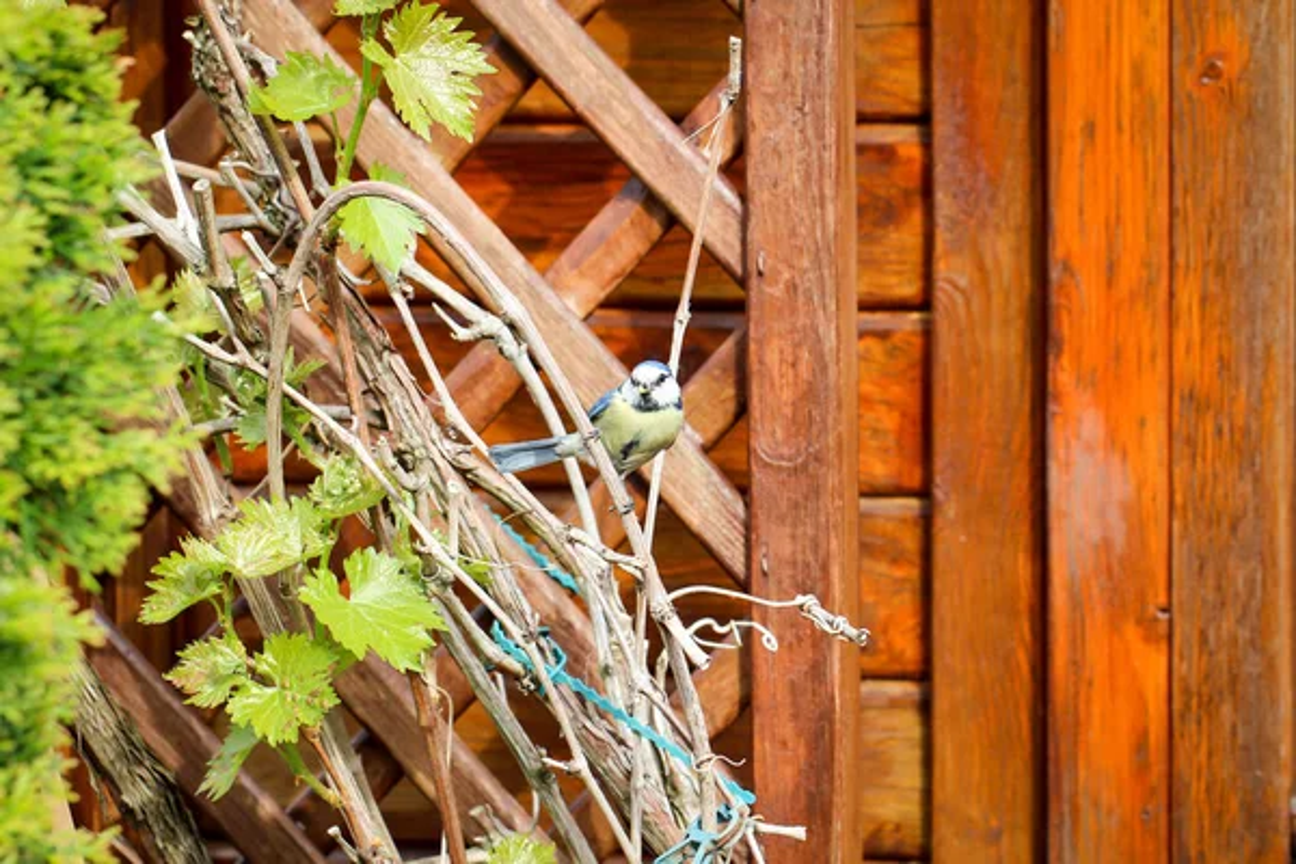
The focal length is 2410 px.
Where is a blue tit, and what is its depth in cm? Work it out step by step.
Position in the image: (616, 424)
Opposite edges: (500, 469), (683, 398)
Apparent size = sqrt((683 - 500)^2 + (469 - 398)^2) = 196 px
True size: about 10.7 cm
Distance from the camera = focal length * true size / apparent size = 2410 * 10.7 / 196 = 131.6 cm
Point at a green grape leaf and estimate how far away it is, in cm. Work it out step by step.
Position in the image: (374, 610)
Opposite edges: (312, 575), (430, 642)
Apparent size = sqrt((430 - 312)^2 + (642 - 575)^2) = 136 px
True size: about 6.7 cm
Distance from the camera = focal length * true size / apparent size = 2410 * 6.7 / 136 = 118.7 cm
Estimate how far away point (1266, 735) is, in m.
1.615
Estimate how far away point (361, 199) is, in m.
1.181
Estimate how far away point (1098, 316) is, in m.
1.622
